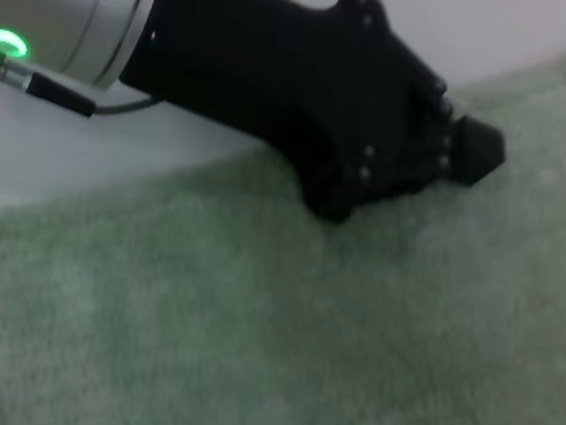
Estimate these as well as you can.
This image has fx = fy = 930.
What is the distance between the camera and the spot at [408, 368] in m? Format: JSON

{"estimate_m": 0.310}

Tell me how far into the scene the spot at [253, 307] sits, measured from the camera. [m] Format: JSON

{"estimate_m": 0.318}

Tell me the distance between the spot at [408, 368] and the spot at [417, 229]. [m] Format: JSON

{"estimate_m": 0.057}

So which is further, the spot at [151, 424] or the spot at [465, 237]? Format: JSON

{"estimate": "spot at [465, 237]"}

need distance the spot at [253, 307] to the spot at [450, 197]
[m] Format: JSON

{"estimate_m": 0.089}

camera to the spot at [450, 197] distance pls
[m] Format: JSON

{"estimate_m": 0.353}

Where along the depth axis is the spot at [417, 229], counting from the camera in m? Format: JSON

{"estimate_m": 0.343}

Give the 3D distance separating the spot at [465, 237] and the spot at [151, 424]. [m] Format: JSON

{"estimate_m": 0.134}

